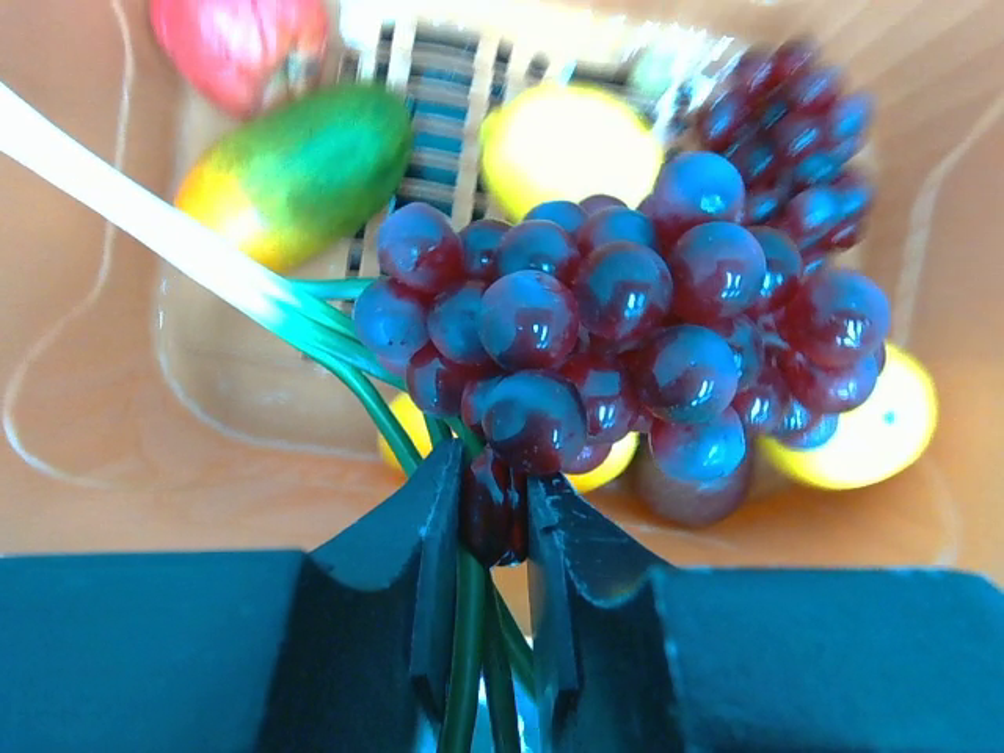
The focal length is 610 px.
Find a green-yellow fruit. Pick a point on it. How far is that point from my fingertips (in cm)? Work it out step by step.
Where the fingertips would meet: pixel (496, 461), depth ~ 14.9 cm
Green-yellow fruit: pixel (298, 170), depth ~ 22.4 cm
Forward = object depth - fingertip depth = 22.4 - 14.9 = 7.5 cm
Right of the fingertips ~ -7.4 cm
Down from the fingertips ~ -9.7 cm
Total distance = sqrt(forward**2 + right**2 + down**2) = sqrt(7.5**2 + (-7.4)**2 + (-9.7)**2) = 14.3 cm
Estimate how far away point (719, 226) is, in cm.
12.2
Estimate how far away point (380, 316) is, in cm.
13.6
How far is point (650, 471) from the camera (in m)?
0.277
